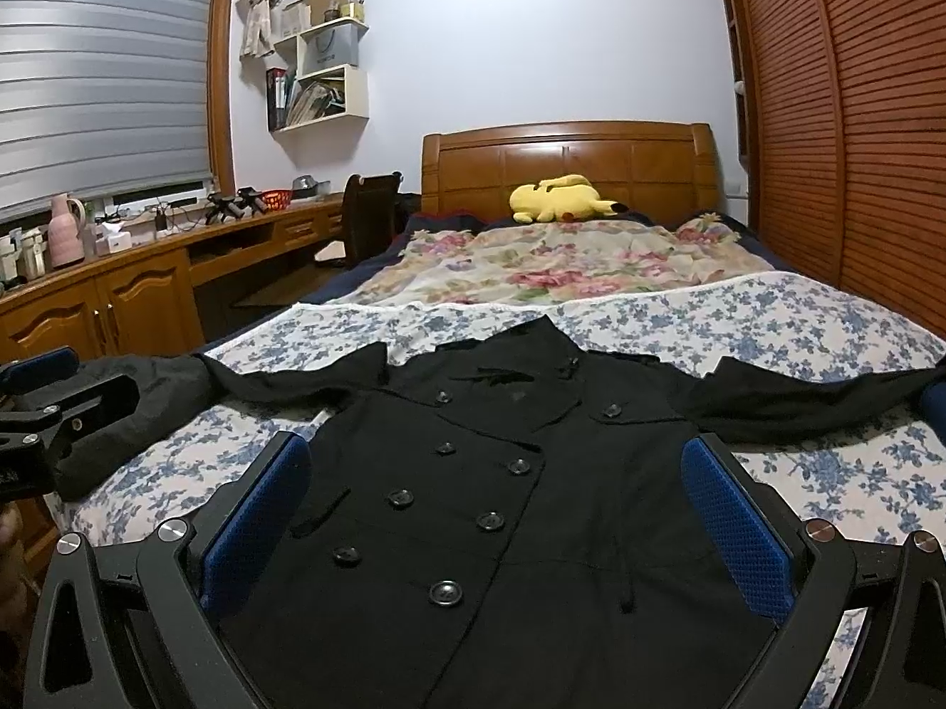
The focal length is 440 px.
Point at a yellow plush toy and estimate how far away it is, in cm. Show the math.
Location: (561, 200)
Edges: (508, 204), (600, 195)
Apparent span = √((600 − 508)² + (204 − 195)²) = 92 px
Actual span ≈ 39.4 cm
Distance = focal length × actual span / apparent span = 440 × 39.4 / 92 = 188.4 cm
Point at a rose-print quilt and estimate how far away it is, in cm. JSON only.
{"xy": [572, 260], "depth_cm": 139.2}
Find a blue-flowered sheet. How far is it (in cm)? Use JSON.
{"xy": [750, 324], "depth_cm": 68.3}
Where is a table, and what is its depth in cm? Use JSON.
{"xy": [144, 260], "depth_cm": 101.3}
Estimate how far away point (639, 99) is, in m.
1.85
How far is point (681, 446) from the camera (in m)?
0.42
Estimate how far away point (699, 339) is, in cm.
69.0
